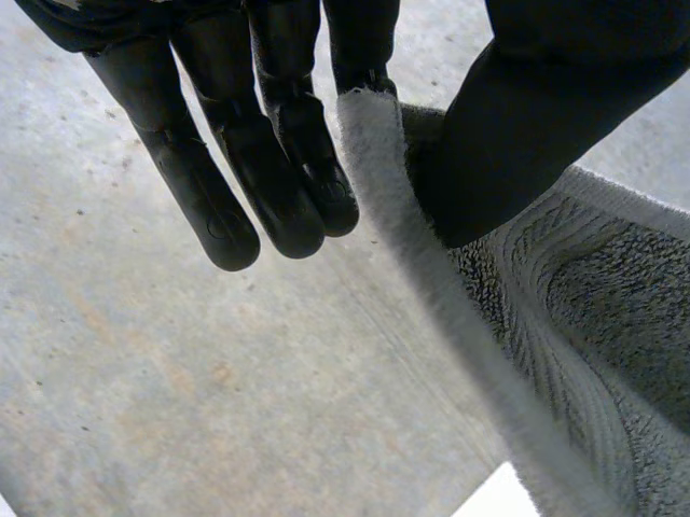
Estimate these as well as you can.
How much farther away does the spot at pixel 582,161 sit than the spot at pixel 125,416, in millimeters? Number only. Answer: 211
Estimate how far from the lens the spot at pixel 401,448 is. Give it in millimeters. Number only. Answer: 684
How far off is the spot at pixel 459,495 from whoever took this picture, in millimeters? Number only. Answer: 687
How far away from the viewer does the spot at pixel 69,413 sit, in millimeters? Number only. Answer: 610
